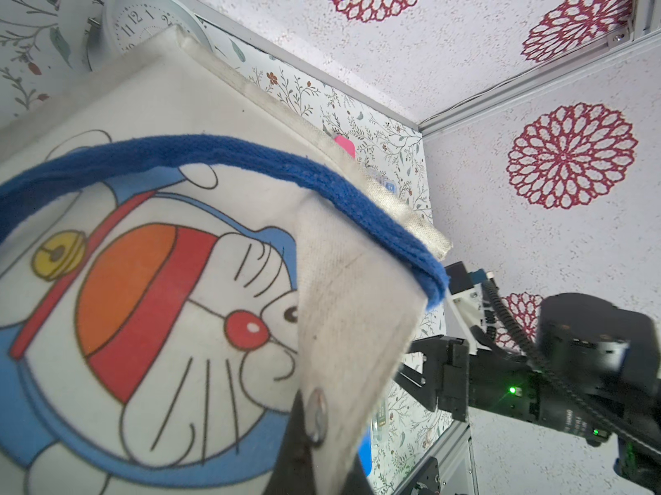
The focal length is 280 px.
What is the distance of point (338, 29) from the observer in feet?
1.473

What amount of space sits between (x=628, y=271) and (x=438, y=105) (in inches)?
20.47

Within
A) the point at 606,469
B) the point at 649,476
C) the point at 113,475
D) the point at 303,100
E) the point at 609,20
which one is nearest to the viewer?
the point at 113,475

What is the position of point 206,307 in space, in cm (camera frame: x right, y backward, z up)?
(-5.8, -12.6, -2.6)

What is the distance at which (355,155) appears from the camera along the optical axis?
1.761ft

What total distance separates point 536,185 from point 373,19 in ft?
1.661

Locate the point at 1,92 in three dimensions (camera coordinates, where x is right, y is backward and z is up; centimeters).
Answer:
(-26.2, -20.8, 11.6)

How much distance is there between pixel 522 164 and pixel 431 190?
22.2cm

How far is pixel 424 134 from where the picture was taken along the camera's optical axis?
2.615 ft

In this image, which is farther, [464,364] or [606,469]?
[606,469]

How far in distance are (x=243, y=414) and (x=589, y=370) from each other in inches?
10.23

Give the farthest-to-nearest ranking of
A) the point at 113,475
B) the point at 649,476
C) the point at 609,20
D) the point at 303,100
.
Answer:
the point at 609,20 → the point at 303,100 → the point at 649,476 → the point at 113,475

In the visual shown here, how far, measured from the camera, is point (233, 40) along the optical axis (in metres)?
0.375

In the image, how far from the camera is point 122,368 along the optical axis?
107 millimetres

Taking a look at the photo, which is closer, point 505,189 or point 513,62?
point 513,62

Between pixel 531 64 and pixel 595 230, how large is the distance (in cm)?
36.0

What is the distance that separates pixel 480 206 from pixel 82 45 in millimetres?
798

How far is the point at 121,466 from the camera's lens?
0.310ft

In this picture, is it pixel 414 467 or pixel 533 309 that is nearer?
pixel 414 467

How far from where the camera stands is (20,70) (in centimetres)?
21.8

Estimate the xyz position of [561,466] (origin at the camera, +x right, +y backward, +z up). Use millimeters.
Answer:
(512, -634, -454)

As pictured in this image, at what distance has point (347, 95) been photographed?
53.8cm

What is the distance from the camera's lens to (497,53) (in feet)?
1.848
